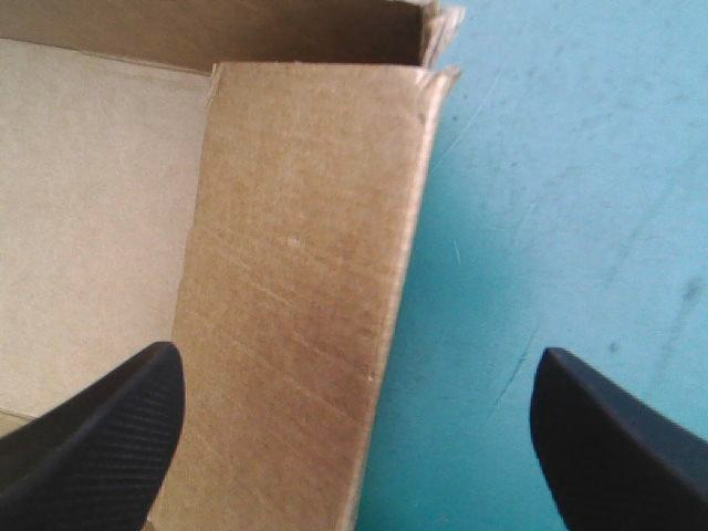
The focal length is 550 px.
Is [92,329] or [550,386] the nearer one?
[550,386]

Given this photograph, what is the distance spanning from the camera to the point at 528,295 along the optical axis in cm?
23.1

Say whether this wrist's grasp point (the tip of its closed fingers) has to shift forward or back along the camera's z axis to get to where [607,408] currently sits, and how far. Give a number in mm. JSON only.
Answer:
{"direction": "back", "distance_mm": 30}

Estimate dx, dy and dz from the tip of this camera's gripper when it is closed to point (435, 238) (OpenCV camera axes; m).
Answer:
(0.034, -0.033, 0.112)

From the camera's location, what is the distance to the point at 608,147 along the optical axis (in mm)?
219

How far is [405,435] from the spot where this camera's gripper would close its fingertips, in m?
0.14

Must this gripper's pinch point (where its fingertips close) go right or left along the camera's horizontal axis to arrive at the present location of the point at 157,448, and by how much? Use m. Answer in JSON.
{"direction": "left", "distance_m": 0.040}

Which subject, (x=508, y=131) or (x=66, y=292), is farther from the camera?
(x=66, y=292)

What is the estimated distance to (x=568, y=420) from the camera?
104 mm

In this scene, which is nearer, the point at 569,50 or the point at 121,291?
the point at 569,50

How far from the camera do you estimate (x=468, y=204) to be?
23.0 cm

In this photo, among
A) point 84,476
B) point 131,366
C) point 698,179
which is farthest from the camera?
point 698,179

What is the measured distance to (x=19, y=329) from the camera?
0.26 meters

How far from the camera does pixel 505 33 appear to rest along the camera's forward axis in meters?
0.22

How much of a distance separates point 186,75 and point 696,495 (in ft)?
0.76

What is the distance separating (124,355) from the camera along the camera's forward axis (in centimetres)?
25.9

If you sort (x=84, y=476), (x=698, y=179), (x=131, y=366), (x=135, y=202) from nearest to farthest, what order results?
(x=84, y=476)
(x=131, y=366)
(x=698, y=179)
(x=135, y=202)

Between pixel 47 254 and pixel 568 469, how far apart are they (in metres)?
0.24

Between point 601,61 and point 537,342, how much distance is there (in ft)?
0.38

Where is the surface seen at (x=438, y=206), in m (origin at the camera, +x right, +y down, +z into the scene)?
(0.037, -0.014, 0.232)

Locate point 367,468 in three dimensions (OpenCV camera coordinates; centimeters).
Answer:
(0.7, 10.4, 25.0)

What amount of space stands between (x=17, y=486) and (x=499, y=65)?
20.9cm

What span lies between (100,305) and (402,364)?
14.3cm

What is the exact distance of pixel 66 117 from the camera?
0.25 meters

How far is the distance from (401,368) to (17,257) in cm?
18.6

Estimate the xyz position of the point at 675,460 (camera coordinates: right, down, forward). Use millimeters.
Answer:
(45, 31, 77)

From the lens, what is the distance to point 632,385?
229 mm
